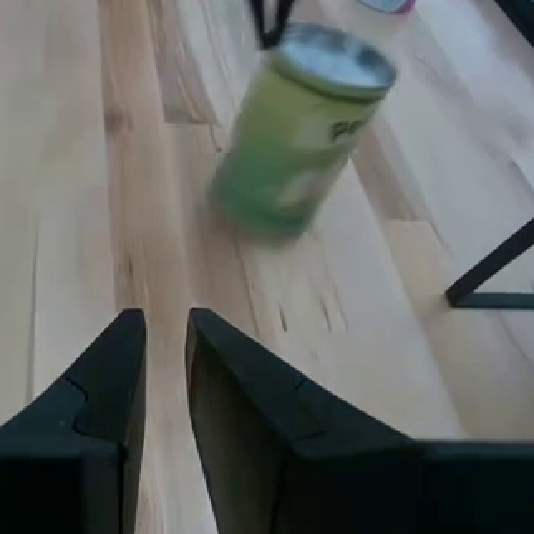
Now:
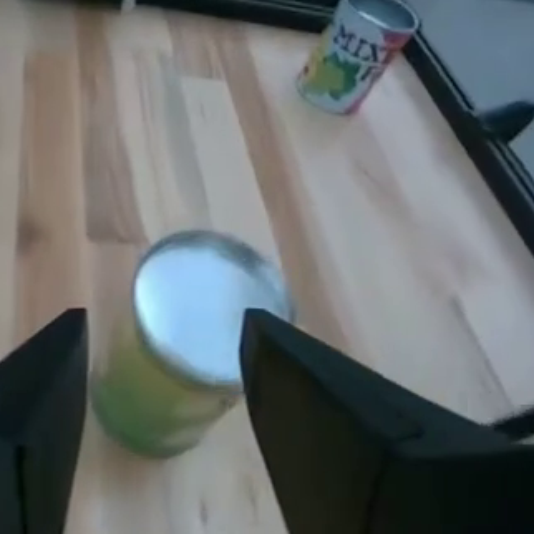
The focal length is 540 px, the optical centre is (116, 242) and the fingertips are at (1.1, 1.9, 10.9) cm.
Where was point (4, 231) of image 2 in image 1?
[93, 119]
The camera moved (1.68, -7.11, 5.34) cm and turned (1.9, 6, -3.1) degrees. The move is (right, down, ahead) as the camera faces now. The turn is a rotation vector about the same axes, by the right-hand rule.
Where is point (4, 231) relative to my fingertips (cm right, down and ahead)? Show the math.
In image 1: (93, 119)
Lens distortion: small
With the camera's turn undone = (93, 119) rotated by (-1.9, -6, 3.1) degrees = (43, 134)
Shift in y = 134 - 231 = -97 px
Pixels from centre = 134 - 242 = -108 px
Depth = (focal length * move down - pixels from centre * move ahead) / shift = (540 * (-7.11) - (-108) * 5.34) / (-97) = (-3839.4 - (-576.72)) / (-97) = -3262.68 / (-97) = 33.6 cm
Right of the camera = (x - centre x) * depth / focal length = (4 - 116) * 33.6 / 540 = -7.0 cm
Down from the camera = (y - centre y) * depth / focal length = (231 - 242) * 33.6 / 540 = -0.7 cm
Offset = (right, down, depth) - fingertips = (-7.0, -0.7, 33.6) - (1.1, 1.9, 10.9) = (-8.1, -2.6, 22.7) cm
Between the fingers? no
